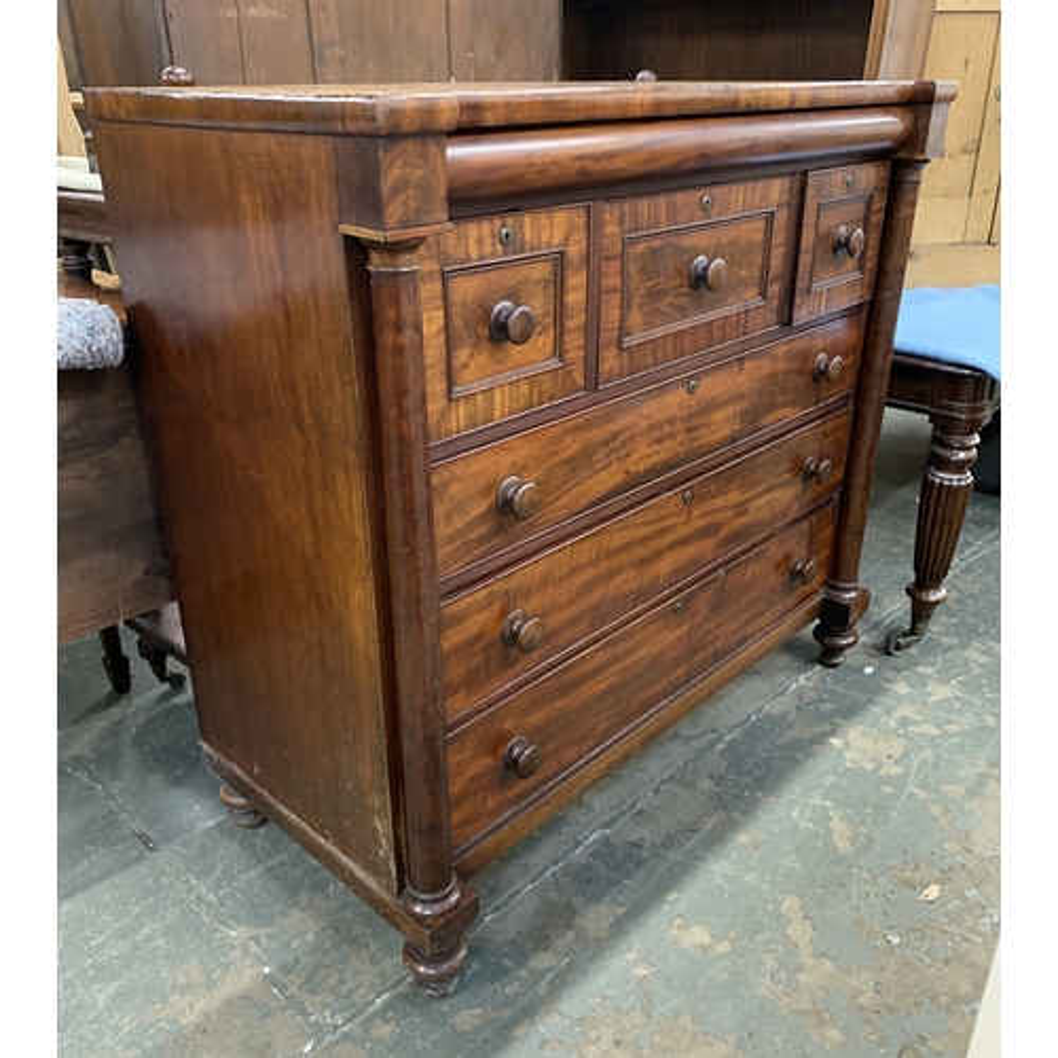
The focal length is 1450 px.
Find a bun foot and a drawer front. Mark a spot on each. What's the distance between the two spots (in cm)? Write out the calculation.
Bun foot: at (436, 968), depth: about 226.0 cm
Drawer front: at (629, 443), depth: about 227.2 cm
Offset across the image: about 87.0 cm
Depth offset = 227.2 - 226.0 = 1.2 cm
Total distance = sqrt(offset across the image^2 + depth offset^2) = sqrt(87.0^2 + 1.2^2) = 87.0 cm
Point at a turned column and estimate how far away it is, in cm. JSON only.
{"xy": [411, 610], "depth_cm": 201.4}
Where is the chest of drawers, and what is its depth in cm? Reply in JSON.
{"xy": [500, 432], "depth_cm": 205.1}
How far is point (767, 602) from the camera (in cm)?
283.7
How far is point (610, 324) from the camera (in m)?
2.147
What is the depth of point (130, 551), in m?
2.389
